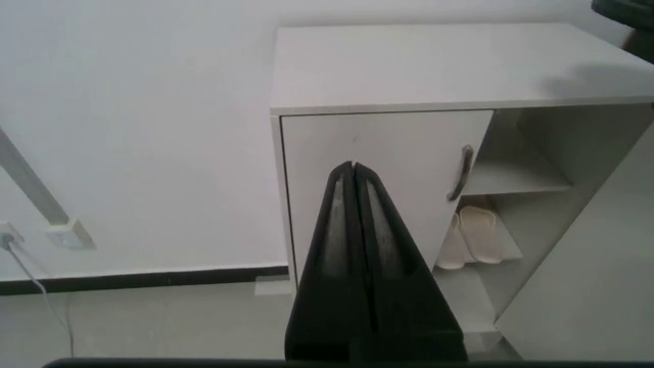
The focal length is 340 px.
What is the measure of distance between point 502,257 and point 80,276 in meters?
1.13

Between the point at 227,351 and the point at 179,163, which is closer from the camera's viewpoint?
the point at 179,163

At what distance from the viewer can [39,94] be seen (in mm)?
602

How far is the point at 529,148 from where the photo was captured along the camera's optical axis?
66.4cm

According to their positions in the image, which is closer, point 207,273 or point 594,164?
point 594,164

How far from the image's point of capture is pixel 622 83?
39.9cm

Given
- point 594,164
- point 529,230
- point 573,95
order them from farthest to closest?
point 529,230
point 594,164
point 573,95

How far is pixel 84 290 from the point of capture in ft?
3.33

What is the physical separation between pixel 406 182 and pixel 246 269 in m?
0.71

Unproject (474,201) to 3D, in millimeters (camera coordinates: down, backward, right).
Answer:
(34, -819, 367)

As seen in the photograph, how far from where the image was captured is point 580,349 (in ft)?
2.04

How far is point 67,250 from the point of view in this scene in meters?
0.90

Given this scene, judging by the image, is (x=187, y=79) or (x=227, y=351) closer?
(x=187, y=79)

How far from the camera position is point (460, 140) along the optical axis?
0.40m

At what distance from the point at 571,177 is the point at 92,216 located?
40.66 inches

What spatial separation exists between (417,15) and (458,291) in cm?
68.6

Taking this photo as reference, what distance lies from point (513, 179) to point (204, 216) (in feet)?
2.27

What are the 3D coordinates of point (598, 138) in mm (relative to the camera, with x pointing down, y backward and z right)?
(-79, -525, 433)

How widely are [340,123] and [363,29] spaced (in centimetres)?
24.7

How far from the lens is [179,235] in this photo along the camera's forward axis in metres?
0.89

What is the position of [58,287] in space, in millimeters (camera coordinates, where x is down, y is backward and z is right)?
(298, -996, -797)

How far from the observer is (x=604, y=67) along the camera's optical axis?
433 millimetres

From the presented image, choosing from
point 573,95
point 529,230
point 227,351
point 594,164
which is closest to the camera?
point 573,95
